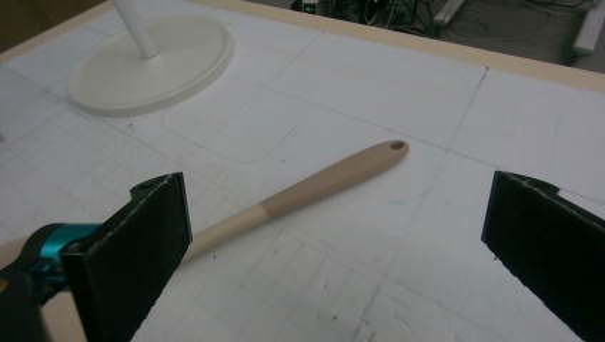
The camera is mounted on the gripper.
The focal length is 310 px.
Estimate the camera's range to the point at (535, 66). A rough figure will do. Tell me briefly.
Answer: Estimated at 31cm.
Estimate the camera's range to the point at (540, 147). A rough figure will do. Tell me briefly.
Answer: Estimated at 25cm.
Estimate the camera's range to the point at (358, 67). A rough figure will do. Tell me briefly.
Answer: Estimated at 35cm.
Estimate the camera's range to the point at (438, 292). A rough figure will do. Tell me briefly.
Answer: Estimated at 19cm.
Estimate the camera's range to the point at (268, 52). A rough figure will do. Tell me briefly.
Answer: Estimated at 39cm.
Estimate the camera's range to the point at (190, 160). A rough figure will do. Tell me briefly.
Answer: Estimated at 29cm.
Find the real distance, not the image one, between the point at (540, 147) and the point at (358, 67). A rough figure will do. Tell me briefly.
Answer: Around 19cm.
